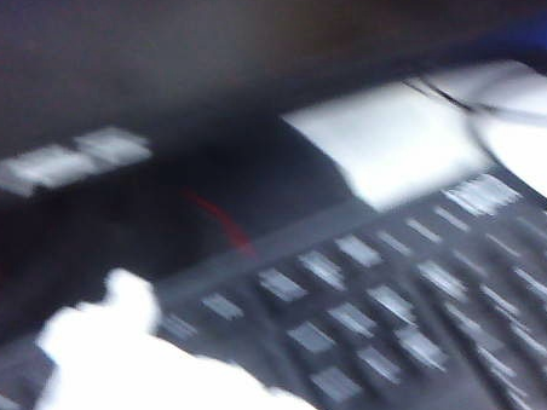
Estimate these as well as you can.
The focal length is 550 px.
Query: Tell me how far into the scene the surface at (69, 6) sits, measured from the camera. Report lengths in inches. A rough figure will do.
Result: 4 inches.
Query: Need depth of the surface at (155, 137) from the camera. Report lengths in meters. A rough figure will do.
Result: Roughly 0.12 meters from the viewpoint.
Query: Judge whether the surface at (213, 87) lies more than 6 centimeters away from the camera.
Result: yep
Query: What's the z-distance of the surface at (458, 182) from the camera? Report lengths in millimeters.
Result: 253 millimeters, roughly.
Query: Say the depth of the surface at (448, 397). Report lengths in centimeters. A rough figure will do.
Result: It's roughly 19 centimeters from the lens.
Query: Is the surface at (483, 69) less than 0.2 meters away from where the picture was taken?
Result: nope
